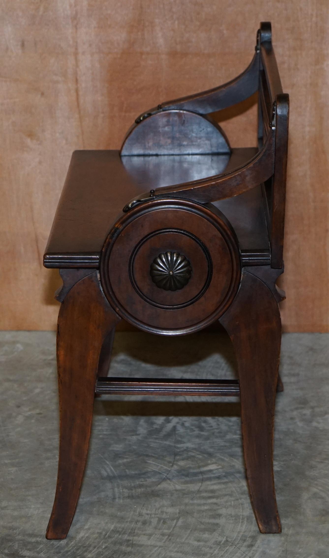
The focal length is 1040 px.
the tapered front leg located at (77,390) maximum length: 0.4 metres
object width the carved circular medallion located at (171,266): 0.2 metres
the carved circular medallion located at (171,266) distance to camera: 1.6 metres
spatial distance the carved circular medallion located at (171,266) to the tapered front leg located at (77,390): 0.3 metres
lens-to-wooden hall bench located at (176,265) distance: 1.6 metres
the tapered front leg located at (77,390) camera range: 1.7 metres
